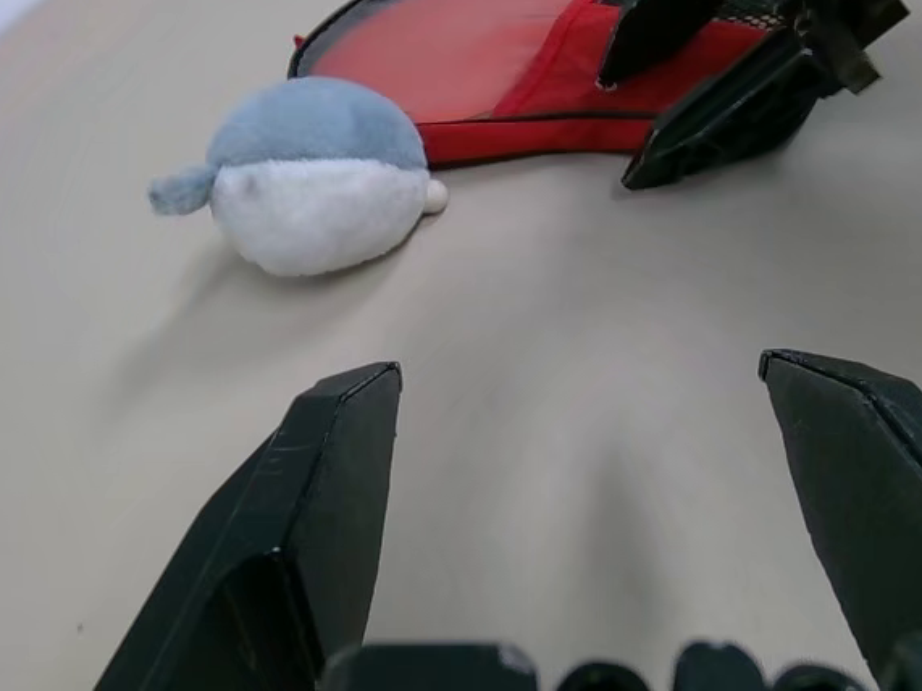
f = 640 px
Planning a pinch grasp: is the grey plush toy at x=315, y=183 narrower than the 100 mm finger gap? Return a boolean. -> True
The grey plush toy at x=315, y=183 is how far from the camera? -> Around 203 mm.
